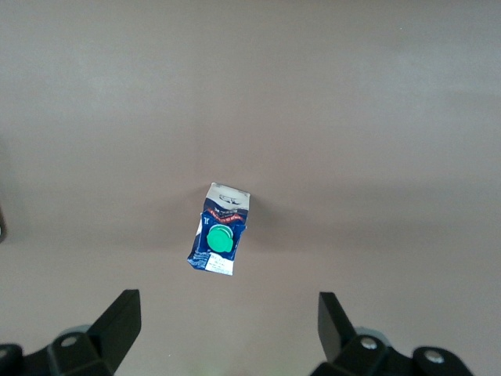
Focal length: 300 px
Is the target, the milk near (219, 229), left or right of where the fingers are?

Left.

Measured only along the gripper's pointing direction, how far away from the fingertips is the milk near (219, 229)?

Approximately 8.7 inches.

